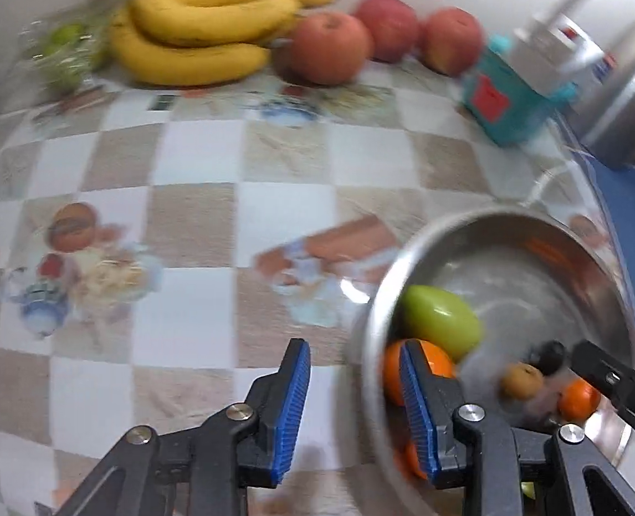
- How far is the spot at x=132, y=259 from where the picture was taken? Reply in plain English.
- 205mm, roughly.
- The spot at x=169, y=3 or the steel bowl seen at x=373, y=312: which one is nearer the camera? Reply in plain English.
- It's the steel bowl seen at x=373, y=312.
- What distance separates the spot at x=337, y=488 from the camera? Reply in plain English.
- 165mm or so.
